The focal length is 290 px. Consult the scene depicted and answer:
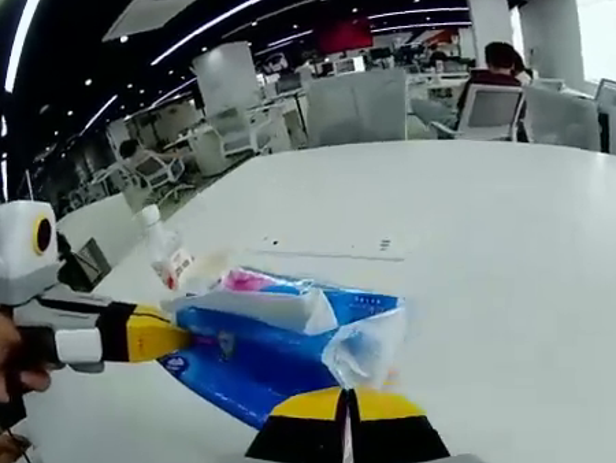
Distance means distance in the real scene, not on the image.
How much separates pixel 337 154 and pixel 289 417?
36.01 inches

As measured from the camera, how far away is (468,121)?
4.923 ft

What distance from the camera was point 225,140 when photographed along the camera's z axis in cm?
314.1

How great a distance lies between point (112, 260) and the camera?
1839 mm

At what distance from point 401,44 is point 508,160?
214.02 inches

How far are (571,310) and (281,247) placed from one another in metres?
0.470

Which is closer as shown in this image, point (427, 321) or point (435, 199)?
point (427, 321)

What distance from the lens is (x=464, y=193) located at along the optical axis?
1.702 feet

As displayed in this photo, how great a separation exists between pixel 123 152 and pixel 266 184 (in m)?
3.892

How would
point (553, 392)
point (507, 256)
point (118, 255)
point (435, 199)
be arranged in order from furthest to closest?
point (118, 255) > point (435, 199) > point (507, 256) > point (553, 392)

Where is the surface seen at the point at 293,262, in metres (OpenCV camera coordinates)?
(-0.023, 0.050, 0.471)

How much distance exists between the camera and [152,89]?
470.7 cm

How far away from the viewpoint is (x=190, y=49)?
14.571 feet

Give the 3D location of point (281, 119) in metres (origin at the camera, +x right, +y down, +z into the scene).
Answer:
(-0.378, -1.477, 3.629)

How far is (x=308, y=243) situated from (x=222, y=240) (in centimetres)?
21.7

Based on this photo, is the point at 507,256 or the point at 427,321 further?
the point at 507,256

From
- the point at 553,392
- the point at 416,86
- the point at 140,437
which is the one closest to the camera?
the point at 553,392

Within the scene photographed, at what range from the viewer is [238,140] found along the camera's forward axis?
305.2 cm

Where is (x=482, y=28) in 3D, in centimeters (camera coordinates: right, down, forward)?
(293.8, -383.0, 355.5)

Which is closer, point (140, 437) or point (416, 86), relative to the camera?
point (140, 437)

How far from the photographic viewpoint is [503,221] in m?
0.414

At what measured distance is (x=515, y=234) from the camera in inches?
14.74

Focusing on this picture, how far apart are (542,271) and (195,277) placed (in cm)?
47.9
